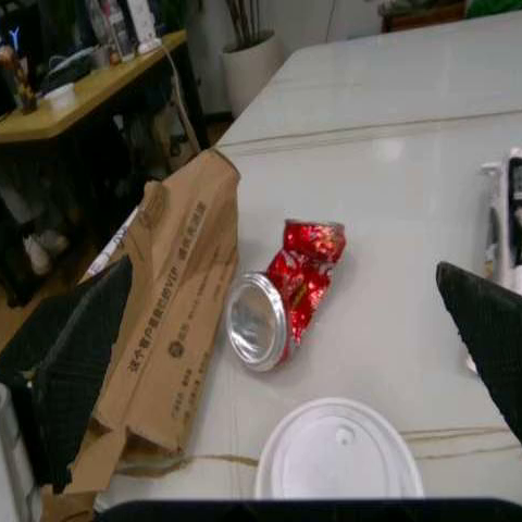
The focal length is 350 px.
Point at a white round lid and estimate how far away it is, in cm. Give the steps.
Location: (336, 462)
Edges: (263, 448), (409, 448)
Span in the image = 409 - 263 = 146 px
Actual span: about 8.3 cm
Depth = focal length * actual span / span in the image = 350 * 8.3 / 146 = 19.9 cm
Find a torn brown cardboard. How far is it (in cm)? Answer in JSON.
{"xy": [168, 315], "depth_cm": 29.8}
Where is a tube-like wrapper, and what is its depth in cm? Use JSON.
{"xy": [516, 233], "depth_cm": 25.6}
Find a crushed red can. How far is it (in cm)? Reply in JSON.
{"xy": [281, 299], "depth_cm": 24.6}
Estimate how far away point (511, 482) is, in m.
0.184
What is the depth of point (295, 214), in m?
0.391
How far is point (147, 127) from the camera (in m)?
2.183
